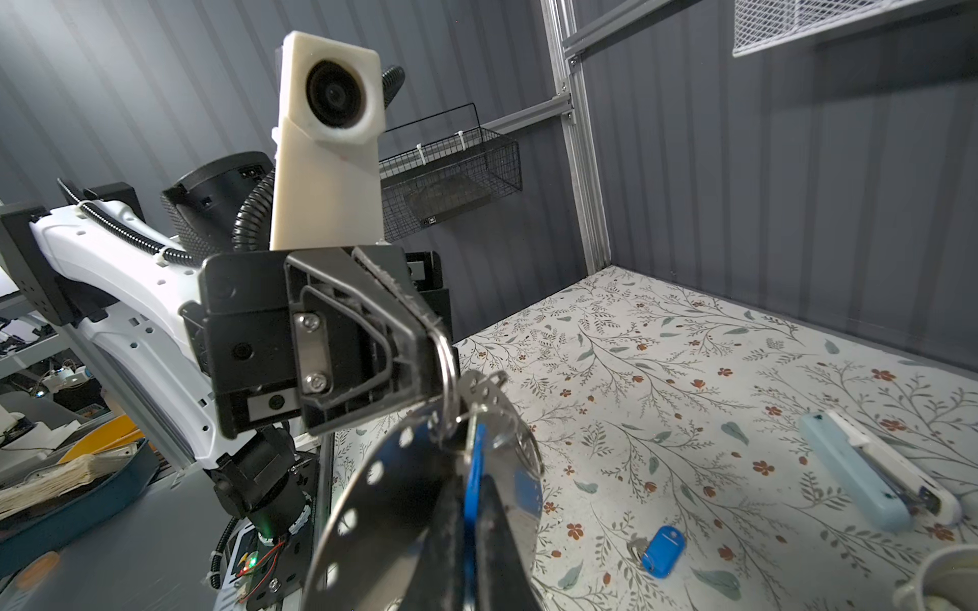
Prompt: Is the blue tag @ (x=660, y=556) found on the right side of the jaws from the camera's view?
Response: yes

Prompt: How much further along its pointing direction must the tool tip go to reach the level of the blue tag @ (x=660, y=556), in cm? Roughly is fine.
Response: about 11 centimeters

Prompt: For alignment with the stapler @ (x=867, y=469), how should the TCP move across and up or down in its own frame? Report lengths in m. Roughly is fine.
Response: 0.34 meters to the right, 0.17 meters down

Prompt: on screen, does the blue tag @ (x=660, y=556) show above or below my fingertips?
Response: below

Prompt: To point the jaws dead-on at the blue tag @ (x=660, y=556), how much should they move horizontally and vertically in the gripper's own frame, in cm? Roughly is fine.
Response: 17 centimeters to the right, 25 centimeters down

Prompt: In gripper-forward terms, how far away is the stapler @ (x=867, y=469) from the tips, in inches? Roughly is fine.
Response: about 5 inches

